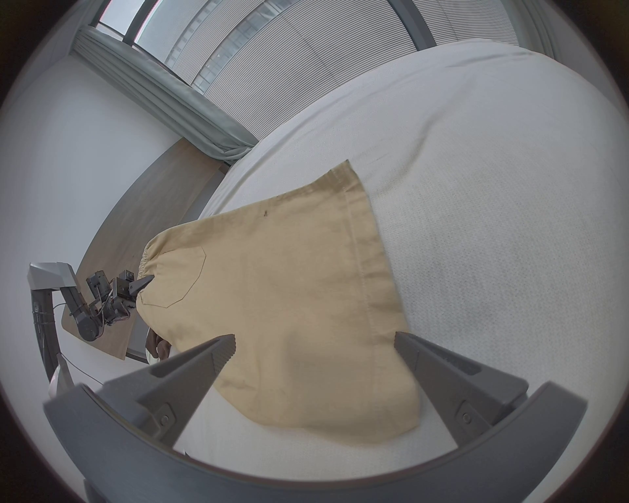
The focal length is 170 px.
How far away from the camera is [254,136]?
3.539 ft

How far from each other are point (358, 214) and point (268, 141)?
89.2 cm

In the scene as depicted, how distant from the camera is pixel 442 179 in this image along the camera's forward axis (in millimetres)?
113

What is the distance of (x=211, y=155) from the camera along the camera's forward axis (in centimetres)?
103.4

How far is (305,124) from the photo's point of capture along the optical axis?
48.5cm

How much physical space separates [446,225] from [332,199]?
0.12 m

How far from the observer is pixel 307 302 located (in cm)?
13.2

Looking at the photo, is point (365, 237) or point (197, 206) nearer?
point (365, 237)

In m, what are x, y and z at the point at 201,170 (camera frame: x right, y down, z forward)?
(-0.814, -0.594, 1.025)

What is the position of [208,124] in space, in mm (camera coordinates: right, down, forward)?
(-732, -890, 891)

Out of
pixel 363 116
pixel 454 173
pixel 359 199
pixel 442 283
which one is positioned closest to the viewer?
pixel 442 283

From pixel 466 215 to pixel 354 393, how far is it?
0.14 metres

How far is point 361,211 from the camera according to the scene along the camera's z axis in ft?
0.49

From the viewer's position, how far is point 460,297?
7.5cm

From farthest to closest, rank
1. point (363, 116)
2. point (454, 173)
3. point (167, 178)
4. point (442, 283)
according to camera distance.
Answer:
point (167, 178)
point (363, 116)
point (454, 173)
point (442, 283)

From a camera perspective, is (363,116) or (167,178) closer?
(363,116)

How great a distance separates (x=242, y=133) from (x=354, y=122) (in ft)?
3.74

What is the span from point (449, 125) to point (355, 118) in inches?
8.14

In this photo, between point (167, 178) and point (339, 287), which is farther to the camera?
point (167, 178)

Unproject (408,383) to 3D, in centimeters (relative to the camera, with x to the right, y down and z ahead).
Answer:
(5.3, 7.3, 7.2)

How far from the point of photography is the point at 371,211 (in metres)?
0.15

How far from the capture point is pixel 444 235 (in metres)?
0.10

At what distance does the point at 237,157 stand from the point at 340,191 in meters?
1.26
